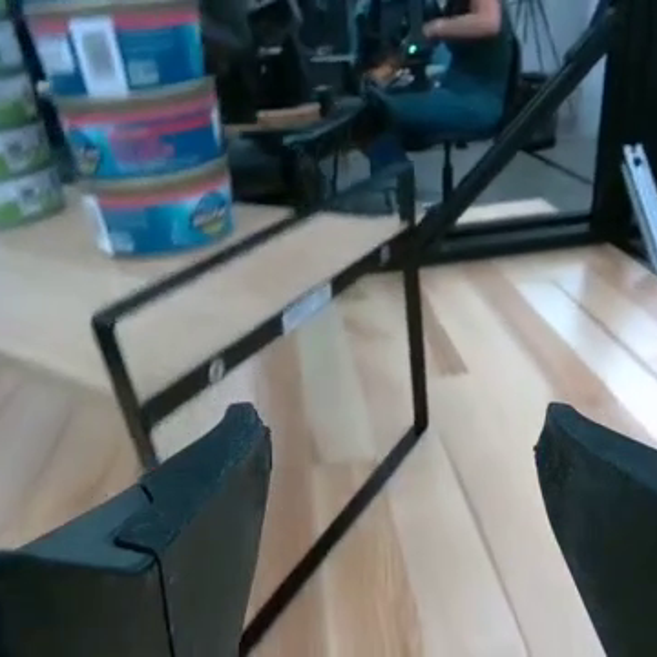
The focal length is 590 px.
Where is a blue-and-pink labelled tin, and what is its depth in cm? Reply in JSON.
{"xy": [145, 135], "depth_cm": 29.5}
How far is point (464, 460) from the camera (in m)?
0.38
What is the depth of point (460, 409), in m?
0.42
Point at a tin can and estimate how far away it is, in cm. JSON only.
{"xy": [161, 216], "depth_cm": 31.5}
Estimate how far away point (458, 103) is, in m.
2.37
